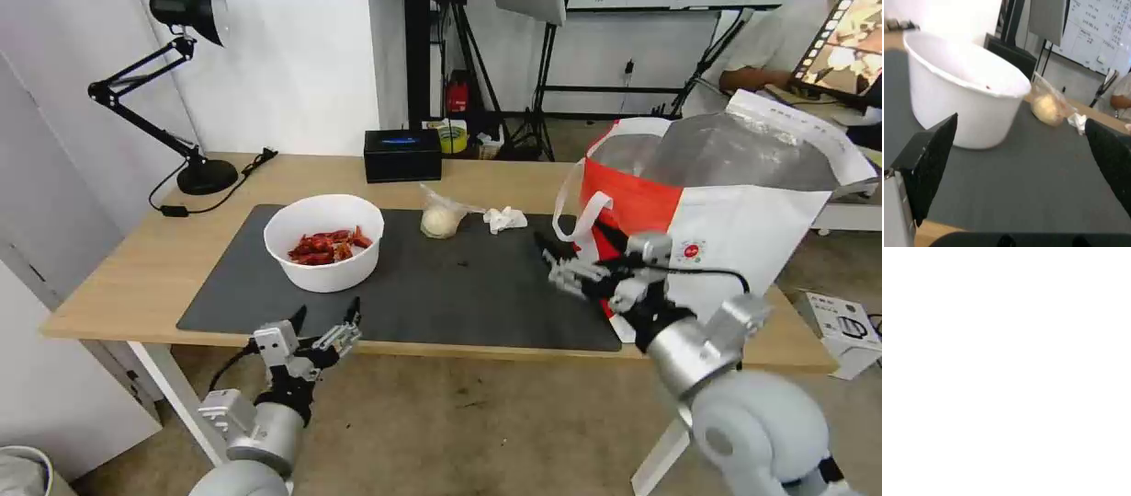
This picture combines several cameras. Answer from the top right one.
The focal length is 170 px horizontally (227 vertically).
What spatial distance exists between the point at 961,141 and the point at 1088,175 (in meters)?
0.269

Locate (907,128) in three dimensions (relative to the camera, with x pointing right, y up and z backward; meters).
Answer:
(-0.154, -0.006, -0.255)

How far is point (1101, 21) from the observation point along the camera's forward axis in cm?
267.4

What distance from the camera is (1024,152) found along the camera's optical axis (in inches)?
12.85

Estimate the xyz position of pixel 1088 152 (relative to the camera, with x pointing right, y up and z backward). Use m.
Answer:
(0.211, -0.058, -0.434)

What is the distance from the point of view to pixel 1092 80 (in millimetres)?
3223

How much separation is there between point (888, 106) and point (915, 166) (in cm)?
25.6

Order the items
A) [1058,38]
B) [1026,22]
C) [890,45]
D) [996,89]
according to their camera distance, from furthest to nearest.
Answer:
[1026,22] > [1058,38] > [890,45] > [996,89]

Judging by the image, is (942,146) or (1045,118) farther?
(1045,118)

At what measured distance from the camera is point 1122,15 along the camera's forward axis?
263.6cm

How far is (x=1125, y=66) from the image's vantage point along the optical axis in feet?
9.889

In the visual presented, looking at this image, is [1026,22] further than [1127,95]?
Yes

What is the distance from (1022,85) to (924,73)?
184 mm

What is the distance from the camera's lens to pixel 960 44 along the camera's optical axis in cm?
38.8

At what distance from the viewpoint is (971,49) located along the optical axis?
40.0 centimetres

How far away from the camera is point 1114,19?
2.656 metres

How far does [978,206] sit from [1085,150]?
0.337 m

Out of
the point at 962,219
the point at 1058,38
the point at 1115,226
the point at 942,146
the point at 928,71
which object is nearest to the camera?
the point at 942,146

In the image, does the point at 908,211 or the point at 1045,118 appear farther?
the point at 1045,118

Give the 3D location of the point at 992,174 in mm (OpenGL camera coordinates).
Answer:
(-23, -58, -253)

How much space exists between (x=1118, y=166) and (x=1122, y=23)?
11.157 feet

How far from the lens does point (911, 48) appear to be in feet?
0.910

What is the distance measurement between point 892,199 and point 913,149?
0.082 feet
